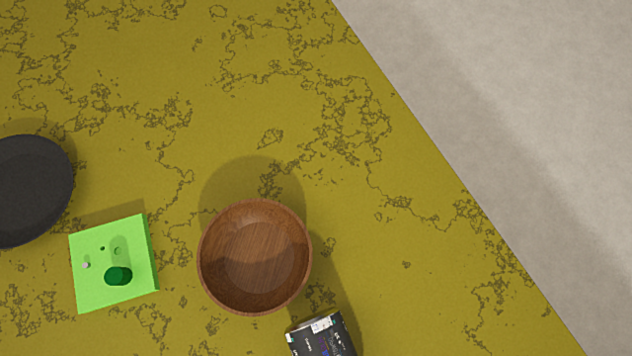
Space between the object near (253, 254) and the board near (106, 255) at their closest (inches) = 3
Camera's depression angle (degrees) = 74
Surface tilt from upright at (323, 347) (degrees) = 85
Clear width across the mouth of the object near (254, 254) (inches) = 6
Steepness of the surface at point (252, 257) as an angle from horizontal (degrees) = 0
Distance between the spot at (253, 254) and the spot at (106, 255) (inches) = 8
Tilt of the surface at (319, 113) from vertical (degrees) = 90
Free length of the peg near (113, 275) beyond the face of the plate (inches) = 1
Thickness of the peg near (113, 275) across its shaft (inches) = 1
